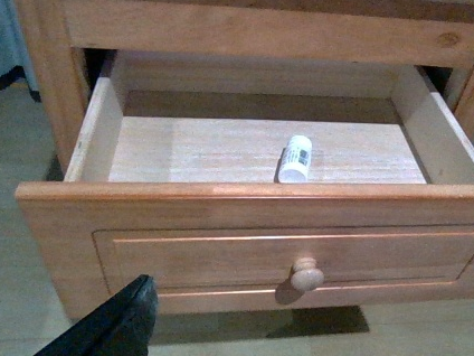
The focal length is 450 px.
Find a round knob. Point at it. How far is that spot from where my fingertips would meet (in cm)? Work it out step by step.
Where the fingertips would meet: pixel (331, 295), depth ~ 10.2 cm
Round knob: pixel (309, 278), depth ~ 32.8 cm
Ahead = object depth - fingertip depth = 32.8 - 10.2 = 22.6 cm
Right of the fingertips ~ 0.3 cm
Down from the fingertips ~ 3.5 cm
Total distance = sqrt(ahead**2 + right**2 + down**2) = sqrt(22.6**2 + 0.3**2 + 3.5**2) = 22.9 cm
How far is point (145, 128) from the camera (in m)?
0.490
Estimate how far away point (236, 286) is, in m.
0.353
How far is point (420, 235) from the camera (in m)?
0.343
